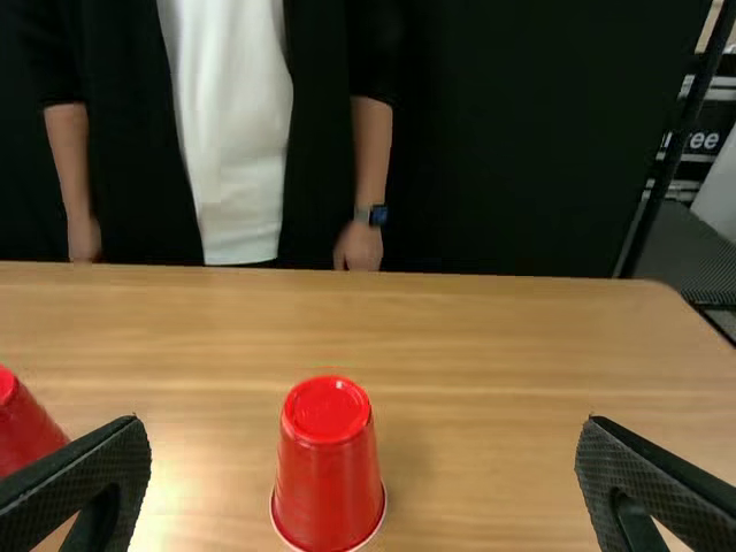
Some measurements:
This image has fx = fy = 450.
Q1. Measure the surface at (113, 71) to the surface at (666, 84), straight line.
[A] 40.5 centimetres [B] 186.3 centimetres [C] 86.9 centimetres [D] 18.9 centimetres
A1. C

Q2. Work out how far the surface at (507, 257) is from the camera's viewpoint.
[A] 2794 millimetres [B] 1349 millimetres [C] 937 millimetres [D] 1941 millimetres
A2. C

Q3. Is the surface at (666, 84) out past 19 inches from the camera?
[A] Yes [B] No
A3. A

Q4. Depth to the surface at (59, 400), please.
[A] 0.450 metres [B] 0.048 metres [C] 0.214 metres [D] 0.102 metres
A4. A

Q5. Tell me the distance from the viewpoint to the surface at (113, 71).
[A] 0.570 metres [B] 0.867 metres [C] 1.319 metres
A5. A

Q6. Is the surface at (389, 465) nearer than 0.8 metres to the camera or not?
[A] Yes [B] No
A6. A

